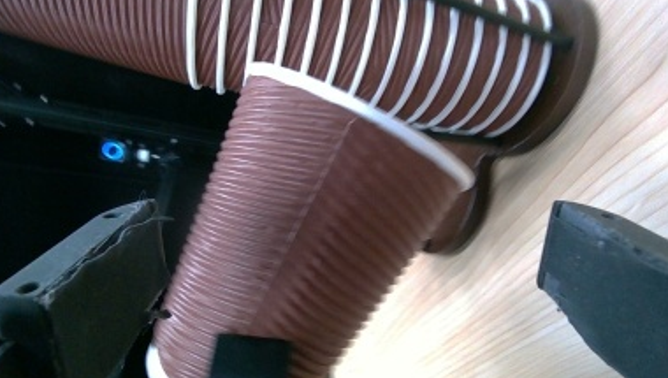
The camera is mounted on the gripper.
farthest of point (396, 294) and point (146, 41): point (396, 294)
farthest of point (501, 268) and point (250, 141): point (501, 268)
farthest of point (621, 83) and point (109, 231): point (621, 83)
distance from camera to point (203, 0): 168 mm
